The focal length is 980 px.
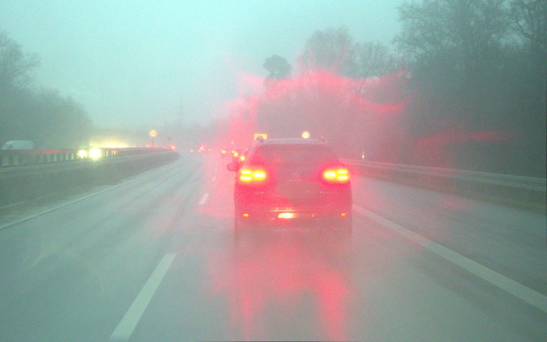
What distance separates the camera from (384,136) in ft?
44.5

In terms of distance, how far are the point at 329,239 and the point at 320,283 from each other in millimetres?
629

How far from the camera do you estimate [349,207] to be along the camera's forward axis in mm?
13646

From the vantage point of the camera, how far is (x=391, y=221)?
13.8 meters

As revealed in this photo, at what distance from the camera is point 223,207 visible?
44.7 ft

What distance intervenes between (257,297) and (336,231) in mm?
1430

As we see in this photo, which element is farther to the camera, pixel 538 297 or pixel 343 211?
pixel 343 211

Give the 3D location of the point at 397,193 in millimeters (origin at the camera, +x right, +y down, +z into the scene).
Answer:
(1765, 358, 13642)

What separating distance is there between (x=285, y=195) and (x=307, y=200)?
0.31 m

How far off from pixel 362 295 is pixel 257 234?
169cm

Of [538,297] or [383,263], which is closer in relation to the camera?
[538,297]

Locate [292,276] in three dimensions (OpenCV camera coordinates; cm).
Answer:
(29, 151, 1363)

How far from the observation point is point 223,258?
13.7 m

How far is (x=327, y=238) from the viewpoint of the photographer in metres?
13.6

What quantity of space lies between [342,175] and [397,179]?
0.77 metres

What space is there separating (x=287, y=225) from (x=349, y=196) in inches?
37.3

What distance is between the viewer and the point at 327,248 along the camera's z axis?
13.6 m

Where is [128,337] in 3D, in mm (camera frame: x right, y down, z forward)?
(-1168, 1378, 7971)

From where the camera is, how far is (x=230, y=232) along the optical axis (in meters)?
13.6

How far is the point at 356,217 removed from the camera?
543 inches
